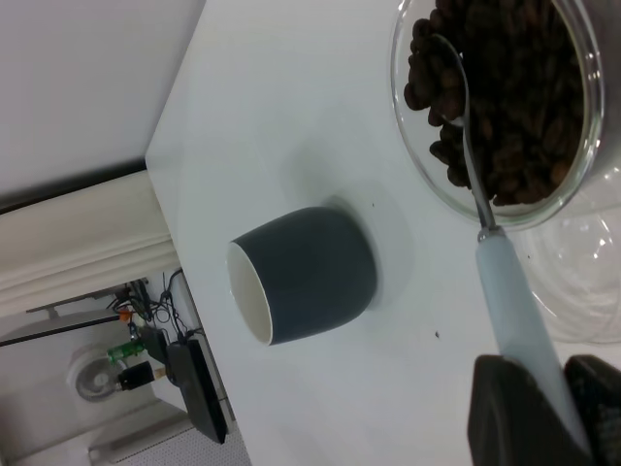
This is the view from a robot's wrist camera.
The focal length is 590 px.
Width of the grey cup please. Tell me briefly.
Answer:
Close to 11.4 centimetres.
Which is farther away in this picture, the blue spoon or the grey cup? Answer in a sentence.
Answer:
The grey cup is deeper.
